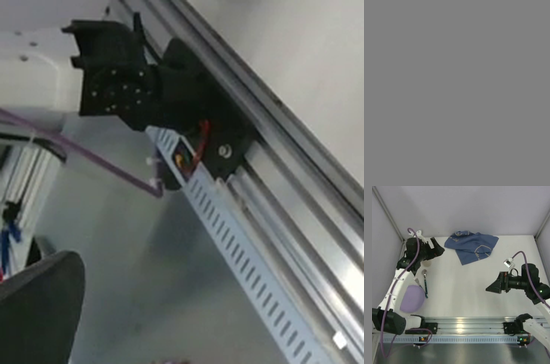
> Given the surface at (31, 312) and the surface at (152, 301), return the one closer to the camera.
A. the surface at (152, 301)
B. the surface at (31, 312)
B
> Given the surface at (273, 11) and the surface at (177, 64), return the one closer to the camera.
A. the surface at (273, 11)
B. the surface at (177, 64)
A
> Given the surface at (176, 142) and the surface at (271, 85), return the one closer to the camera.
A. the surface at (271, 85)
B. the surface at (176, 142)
A
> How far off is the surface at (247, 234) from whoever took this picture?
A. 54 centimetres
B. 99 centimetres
A
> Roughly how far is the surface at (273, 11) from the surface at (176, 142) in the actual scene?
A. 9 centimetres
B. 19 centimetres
B
